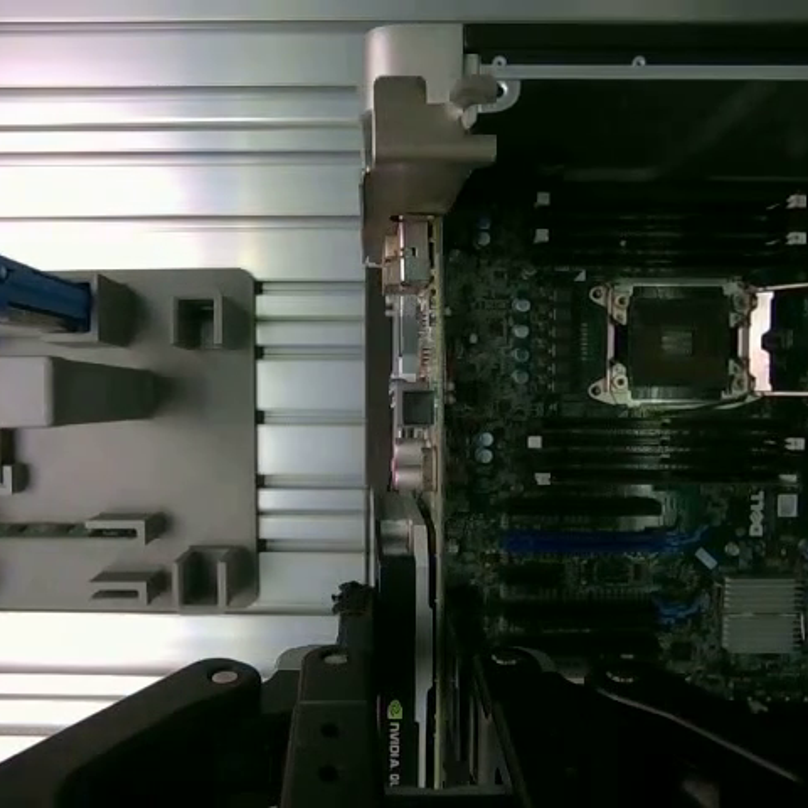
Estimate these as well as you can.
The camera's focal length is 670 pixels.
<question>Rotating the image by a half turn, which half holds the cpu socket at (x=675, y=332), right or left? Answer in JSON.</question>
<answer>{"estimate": "left"}</answer>
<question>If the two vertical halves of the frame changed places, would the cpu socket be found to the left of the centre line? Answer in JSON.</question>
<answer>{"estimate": "yes"}</answer>
